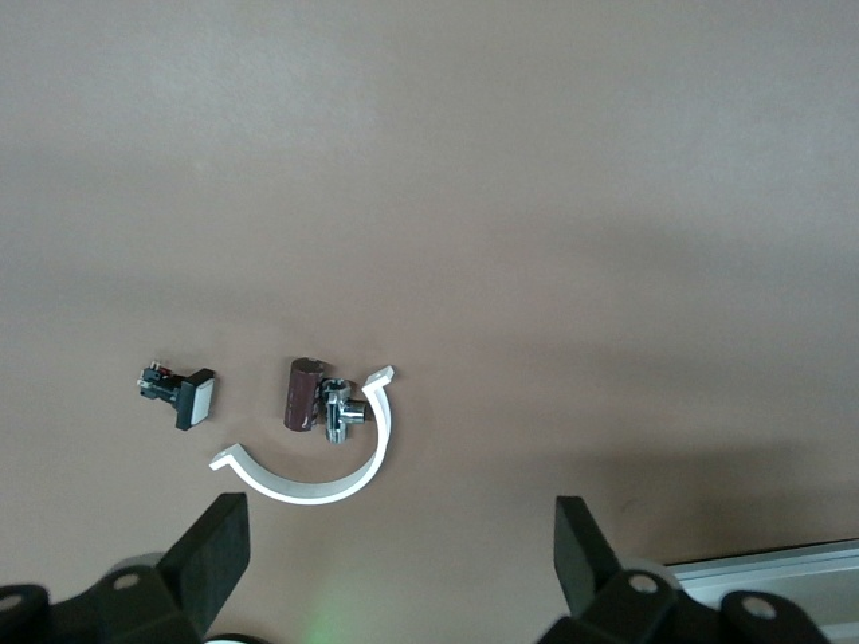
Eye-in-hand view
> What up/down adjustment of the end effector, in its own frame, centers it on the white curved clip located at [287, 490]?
125 millimetres down
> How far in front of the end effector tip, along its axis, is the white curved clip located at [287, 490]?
approx. 329 millimetres
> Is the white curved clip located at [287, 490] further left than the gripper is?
yes
